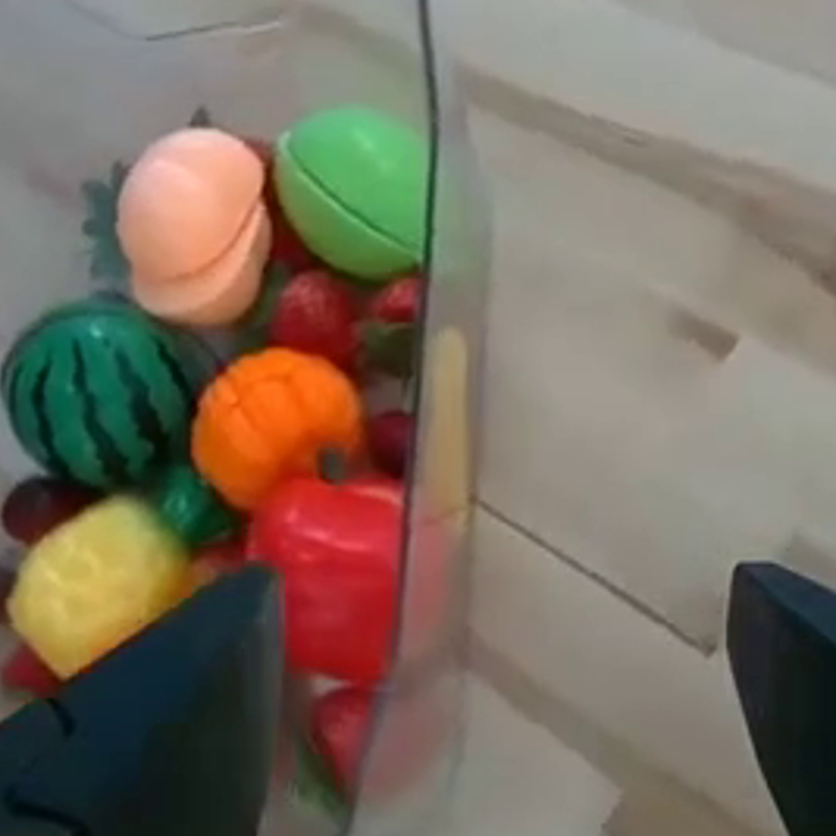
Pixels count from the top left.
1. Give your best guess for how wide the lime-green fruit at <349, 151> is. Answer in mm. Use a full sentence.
A grasp on the lime-green fruit at <349, 151> requires a jaw opening of about 49 mm.
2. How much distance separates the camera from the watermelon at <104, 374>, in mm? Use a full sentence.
The z-distance from the camera to the watermelon at <104, 374> is 308 mm.
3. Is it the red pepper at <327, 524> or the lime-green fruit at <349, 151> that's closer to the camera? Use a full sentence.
Between the lime-green fruit at <349, 151> and the red pepper at <327, 524>, the nearer to the camera turns out to be the red pepper.
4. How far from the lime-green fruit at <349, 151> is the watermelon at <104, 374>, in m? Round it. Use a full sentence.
Going straight from the watermelon at <104, 374> to the lime-green fruit at <349, 151> covers 0.10 m.
